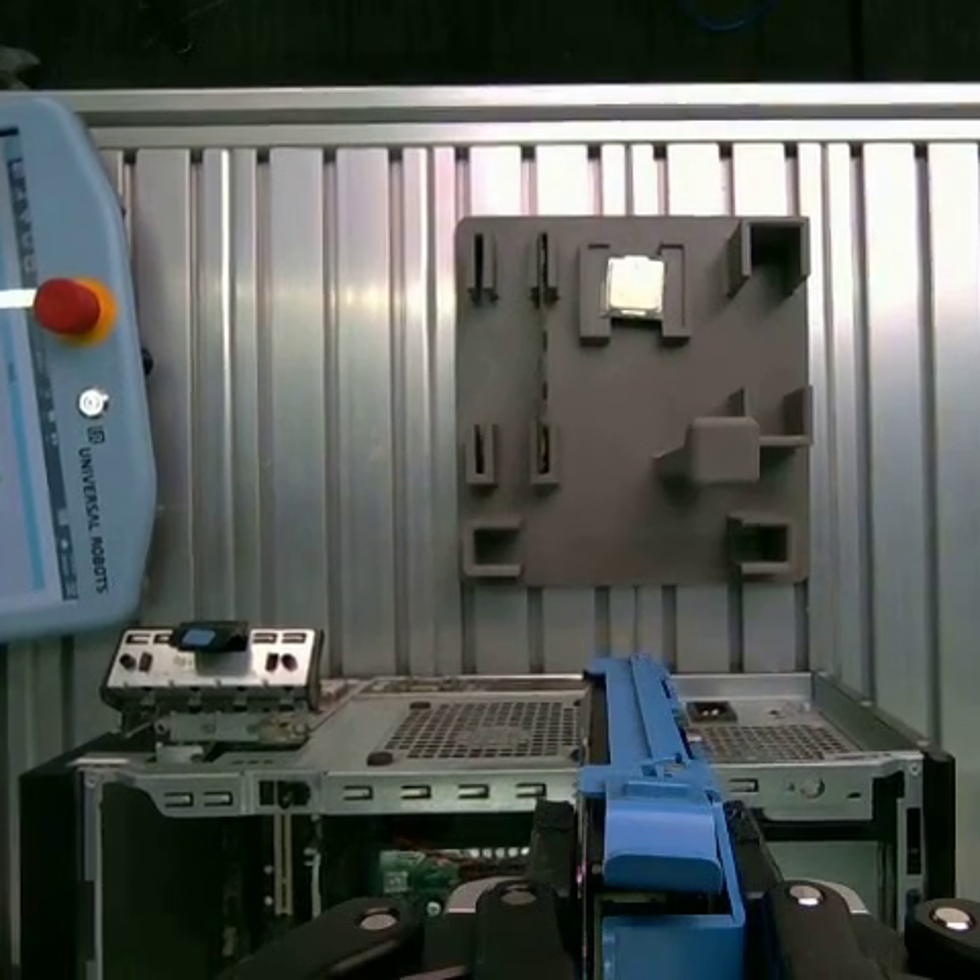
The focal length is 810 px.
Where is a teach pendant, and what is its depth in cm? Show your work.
Location: (23, 388)
Opposite edges: (50, 99), (50, 633)
Size in the image = 633 - 99 = 534 px
Real size ≈ 29.3 cm
Distance from the camera = focal length · real size / size in the image = 810 · 29.3 / 534 = 44.4 cm
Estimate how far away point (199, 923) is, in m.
0.419
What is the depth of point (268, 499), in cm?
47.5
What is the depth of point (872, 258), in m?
0.485
